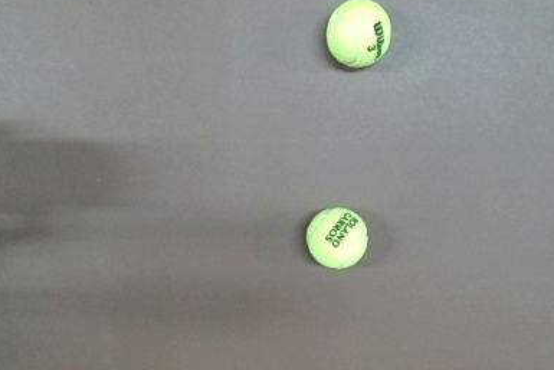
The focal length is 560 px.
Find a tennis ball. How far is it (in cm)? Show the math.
Position in the image: (357, 25)
Edge pixels: (327, 33), (390, 33)
Size in the image = 390 - 327 = 63 px
Real size ≈ 6.5 cm
Distance = focal length * real size / size in the image = 560 * 6.5 / 63 = 57.8 cm
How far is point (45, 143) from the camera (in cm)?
65.7
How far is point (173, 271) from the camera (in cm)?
67.9
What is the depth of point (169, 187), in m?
0.659
